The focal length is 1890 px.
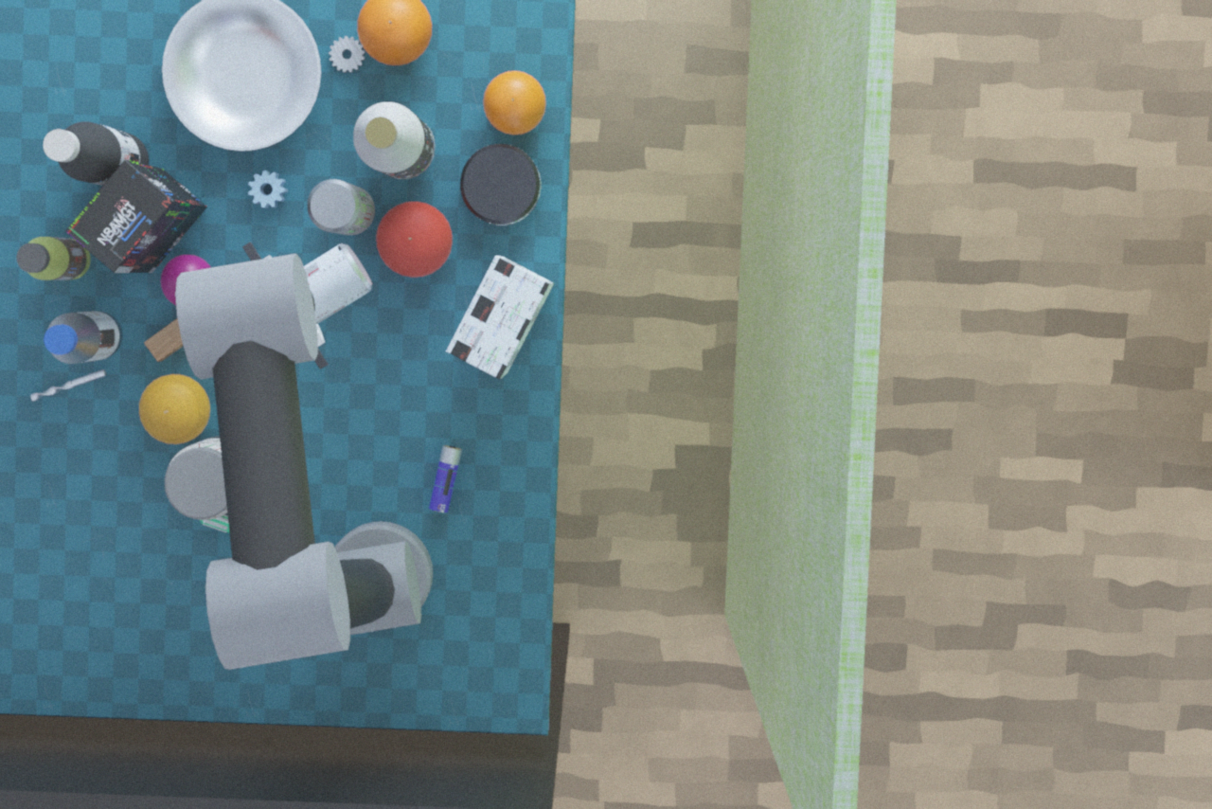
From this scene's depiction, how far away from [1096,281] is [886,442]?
0.403 meters

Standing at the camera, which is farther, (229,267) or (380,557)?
(380,557)

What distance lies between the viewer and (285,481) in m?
1.468

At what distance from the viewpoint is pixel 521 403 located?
6.719 ft

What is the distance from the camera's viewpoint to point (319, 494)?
6.741 ft

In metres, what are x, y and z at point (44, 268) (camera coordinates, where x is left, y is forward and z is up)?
(0.567, 1.908, 0.137)

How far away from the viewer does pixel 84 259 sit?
2015 millimetres

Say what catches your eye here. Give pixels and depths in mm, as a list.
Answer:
- bottle (93, 151): 1857 mm

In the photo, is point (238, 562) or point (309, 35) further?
point (309, 35)

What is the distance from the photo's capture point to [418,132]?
188.4 centimetres

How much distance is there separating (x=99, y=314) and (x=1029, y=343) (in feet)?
4.862

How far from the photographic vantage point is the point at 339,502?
6.743 feet

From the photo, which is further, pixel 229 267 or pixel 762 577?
pixel 762 577

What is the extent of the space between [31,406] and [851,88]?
3.203 ft

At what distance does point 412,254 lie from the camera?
1.966m

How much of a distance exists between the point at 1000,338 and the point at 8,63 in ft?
5.046

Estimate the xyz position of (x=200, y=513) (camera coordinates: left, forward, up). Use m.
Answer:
(0.416, 1.939, -0.112)

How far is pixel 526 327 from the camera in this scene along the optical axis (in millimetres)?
1889
